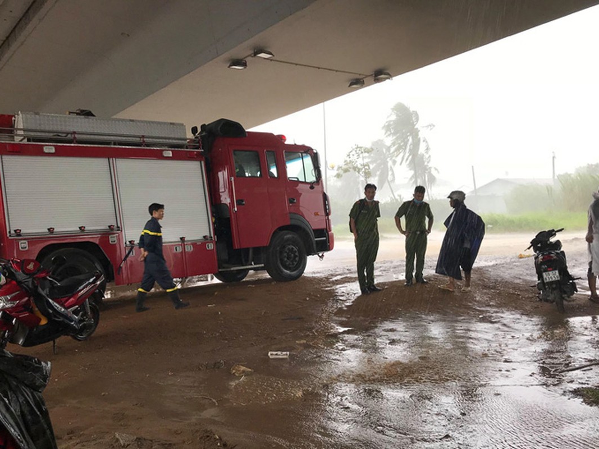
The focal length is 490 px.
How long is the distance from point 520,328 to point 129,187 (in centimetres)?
612

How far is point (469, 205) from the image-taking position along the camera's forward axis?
42530 millimetres

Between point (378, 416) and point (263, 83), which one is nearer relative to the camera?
point (378, 416)

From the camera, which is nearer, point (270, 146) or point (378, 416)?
point (378, 416)

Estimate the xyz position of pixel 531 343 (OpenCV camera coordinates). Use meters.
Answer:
(2.44, 1.25, 5.27)

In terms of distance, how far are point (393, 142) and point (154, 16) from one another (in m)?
37.8

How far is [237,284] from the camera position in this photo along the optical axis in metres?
10.4

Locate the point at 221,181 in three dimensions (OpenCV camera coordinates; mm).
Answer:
(-1487, -828, 9377)

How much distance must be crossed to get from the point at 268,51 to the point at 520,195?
3009 centimetres

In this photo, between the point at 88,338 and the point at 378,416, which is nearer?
the point at 378,416

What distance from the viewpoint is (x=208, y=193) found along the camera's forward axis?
9.06m

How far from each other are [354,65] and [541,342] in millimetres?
6299

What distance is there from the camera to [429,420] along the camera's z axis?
3.30 meters

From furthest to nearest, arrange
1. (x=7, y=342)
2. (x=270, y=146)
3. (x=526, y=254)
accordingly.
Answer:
(x=526, y=254)
(x=270, y=146)
(x=7, y=342)

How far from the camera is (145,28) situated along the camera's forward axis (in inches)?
366

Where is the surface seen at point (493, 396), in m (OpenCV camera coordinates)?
(1.44, 1.28, 3.73)

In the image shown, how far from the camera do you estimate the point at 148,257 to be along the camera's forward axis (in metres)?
7.23

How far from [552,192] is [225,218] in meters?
24.5

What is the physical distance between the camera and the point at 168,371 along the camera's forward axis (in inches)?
184

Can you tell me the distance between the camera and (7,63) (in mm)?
10306

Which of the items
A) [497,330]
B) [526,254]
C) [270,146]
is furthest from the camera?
[526,254]

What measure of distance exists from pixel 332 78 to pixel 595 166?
26508 millimetres

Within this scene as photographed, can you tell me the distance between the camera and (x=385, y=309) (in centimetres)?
718
